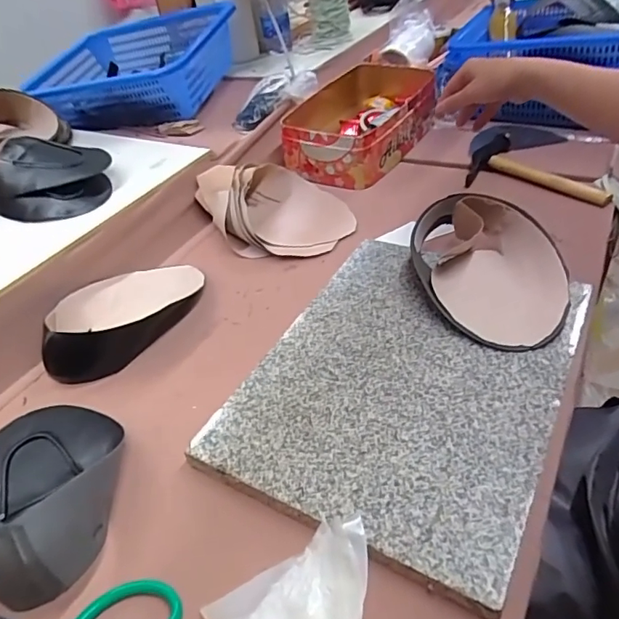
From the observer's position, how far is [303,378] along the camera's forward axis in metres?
0.541

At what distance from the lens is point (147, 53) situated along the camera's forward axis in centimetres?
124.2

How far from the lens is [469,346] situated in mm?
547

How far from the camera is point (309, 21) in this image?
127.6 cm

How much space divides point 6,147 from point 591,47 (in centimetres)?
95.2

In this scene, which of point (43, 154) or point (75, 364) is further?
point (43, 154)

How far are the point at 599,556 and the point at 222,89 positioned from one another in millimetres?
1045

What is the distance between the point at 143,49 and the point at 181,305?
89.1 cm

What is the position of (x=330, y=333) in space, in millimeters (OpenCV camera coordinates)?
(24, 27, 592)

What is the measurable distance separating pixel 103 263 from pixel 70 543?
412 mm

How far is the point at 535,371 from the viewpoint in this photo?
0.513m

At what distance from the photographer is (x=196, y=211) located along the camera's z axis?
2.745 ft

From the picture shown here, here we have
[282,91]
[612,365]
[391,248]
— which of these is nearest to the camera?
[391,248]

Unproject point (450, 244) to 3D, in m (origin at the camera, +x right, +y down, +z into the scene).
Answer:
(0.203, -0.094, 0.735)

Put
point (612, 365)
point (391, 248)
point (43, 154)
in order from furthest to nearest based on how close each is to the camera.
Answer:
point (612, 365), point (43, 154), point (391, 248)

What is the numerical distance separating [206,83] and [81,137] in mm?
275

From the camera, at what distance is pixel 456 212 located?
0.669m

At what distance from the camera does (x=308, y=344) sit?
0.580 m

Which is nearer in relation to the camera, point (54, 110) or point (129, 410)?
point (129, 410)

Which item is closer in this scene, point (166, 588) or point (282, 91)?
point (166, 588)

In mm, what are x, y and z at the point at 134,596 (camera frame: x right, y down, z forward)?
(-142, 233, 413)

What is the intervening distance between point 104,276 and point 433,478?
0.523 m

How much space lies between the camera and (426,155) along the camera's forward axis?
0.960 metres
